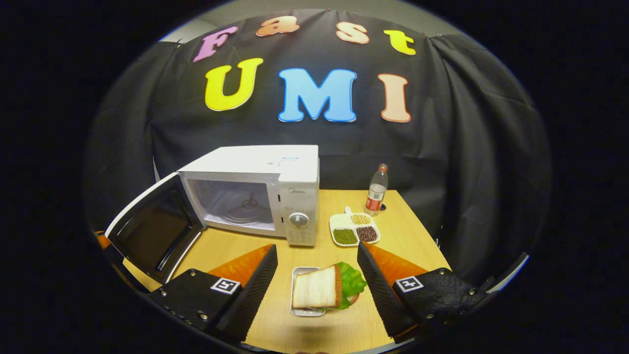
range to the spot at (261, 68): 21.3 inches
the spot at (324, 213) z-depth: 24.1 inches
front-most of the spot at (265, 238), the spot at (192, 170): the spot at (192, 170)
